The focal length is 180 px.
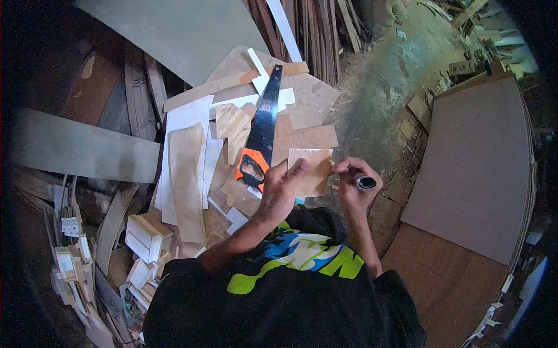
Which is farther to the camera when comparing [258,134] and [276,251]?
[258,134]

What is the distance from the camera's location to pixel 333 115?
1.392 meters

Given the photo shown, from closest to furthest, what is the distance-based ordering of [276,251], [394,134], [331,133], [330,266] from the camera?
[330,266] → [276,251] → [331,133] → [394,134]

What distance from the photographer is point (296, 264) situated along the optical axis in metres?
0.282

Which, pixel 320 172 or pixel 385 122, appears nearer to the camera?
pixel 320 172

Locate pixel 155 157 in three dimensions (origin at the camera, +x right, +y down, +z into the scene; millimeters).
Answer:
(-636, -89, 720)

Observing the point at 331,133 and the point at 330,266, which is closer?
the point at 330,266

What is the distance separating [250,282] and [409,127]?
175.8cm

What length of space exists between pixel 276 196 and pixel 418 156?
164.5 centimetres

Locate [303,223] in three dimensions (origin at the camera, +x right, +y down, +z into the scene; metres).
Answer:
(0.050, 0.118, 0.432)

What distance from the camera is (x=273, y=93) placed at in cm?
64.8

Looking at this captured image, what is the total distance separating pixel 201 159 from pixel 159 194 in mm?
274

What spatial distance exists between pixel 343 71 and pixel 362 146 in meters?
0.711

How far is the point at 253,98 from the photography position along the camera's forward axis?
0.650 m

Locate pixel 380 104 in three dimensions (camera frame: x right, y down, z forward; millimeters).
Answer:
(876, -649, 1351)

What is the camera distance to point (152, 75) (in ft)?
1.745

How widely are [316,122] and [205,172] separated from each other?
0.473 m

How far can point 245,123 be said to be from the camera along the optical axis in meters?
0.627

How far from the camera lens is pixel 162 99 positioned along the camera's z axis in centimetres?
62.7

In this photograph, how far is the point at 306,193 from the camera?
312 mm

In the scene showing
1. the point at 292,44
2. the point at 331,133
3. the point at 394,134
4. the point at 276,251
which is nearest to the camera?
the point at 276,251

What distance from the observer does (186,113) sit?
2.111 feet

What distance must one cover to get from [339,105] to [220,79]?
3.496 feet
